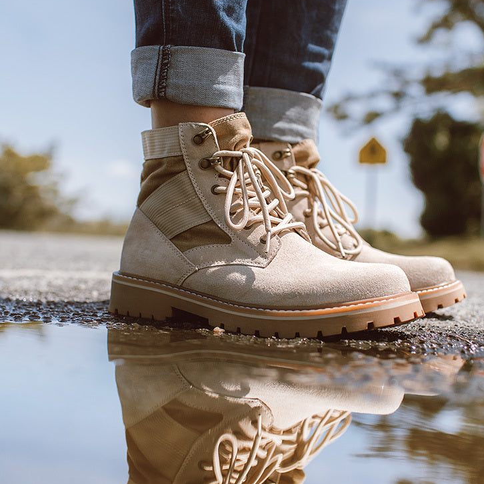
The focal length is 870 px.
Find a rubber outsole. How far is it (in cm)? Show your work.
Pixel: (258, 317)
Edge pixels: (111, 301), (423, 315)
Apparent span = √((423 - 111)² + (315 - 301)²) = 312 px
Physical span ≈ 28.9 cm
Depth = focal length · physical span / apparent span = 870 · 28.9 / 312 = 80.6 cm
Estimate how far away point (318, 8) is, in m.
1.053
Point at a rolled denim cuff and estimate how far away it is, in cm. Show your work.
Pixel: (187, 75)
Edge pixels: (131, 71), (242, 81)
Apparent span = √((242 - 131)² + (81 - 71)²) = 111 px
Physical span ≈ 10.9 cm
Depth = focal length · physical span / apparent span = 870 · 10.9 / 111 = 85.4 cm
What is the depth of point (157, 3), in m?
0.844
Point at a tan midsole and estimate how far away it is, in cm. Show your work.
Pixel: (270, 313)
Edge pixels: (113, 278), (417, 302)
Apparent span = √((417 - 113)² + (302 - 278)²) = 305 px
Physical span ≈ 28.3 cm
Depth = focal length · physical span / apparent span = 870 · 28.3 / 305 = 80.7 cm
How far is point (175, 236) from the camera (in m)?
0.879
